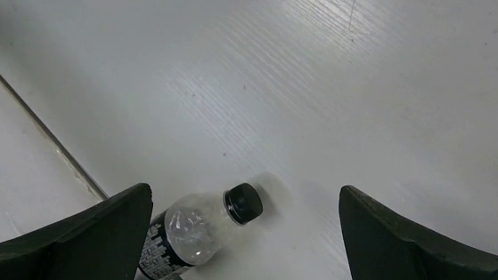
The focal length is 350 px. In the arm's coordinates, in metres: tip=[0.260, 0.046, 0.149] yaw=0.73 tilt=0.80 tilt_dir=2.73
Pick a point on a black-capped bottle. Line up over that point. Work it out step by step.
Black-capped bottle: at (188, 234)
Where the gripper would land: (320, 147)
Gap right in the picture ~ -0.092 m
Gap up in the picture ~ -0.070 m
Picture right, in the arm's axes = (cos(yaw), sin(yaw)) = (cos(0.73), sin(0.73)) = (0.745, 0.667)
Picture up, in the arm's axes = (-sin(yaw), cos(yaw)) = (-0.667, 0.745)
Move = gap right * picture right + gap up * picture up = -0.092 * (0.745, 0.667) + (-0.070) * (-0.667, 0.745) = (-0.022, -0.114) m
New position = tip + move = (0.260, 0.046) + (-0.022, -0.114) = (0.238, -0.068) m
Length of the move = sqrt((-0.022)**2 + (-0.114)**2) = 0.116 m
Lined up to begin with (within 0.02 m)? 0.116 >= 0.02, so no
